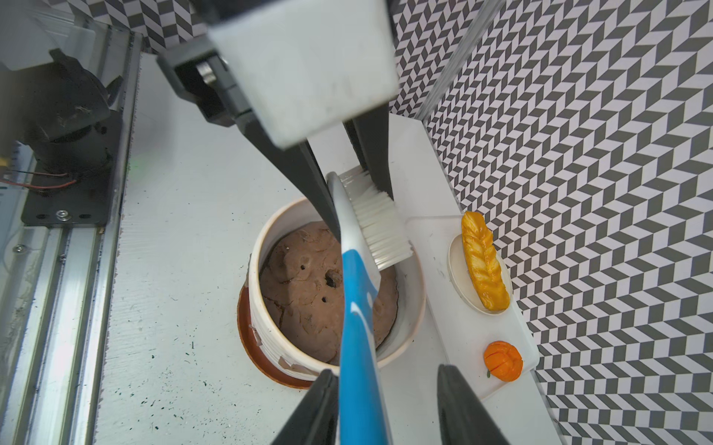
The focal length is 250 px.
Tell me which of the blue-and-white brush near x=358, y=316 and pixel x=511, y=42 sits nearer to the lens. the blue-and-white brush near x=358, y=316
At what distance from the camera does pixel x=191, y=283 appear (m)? 0.361 metres
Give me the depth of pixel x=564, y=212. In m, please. 0.495 metres
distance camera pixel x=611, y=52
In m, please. 0.428 metres
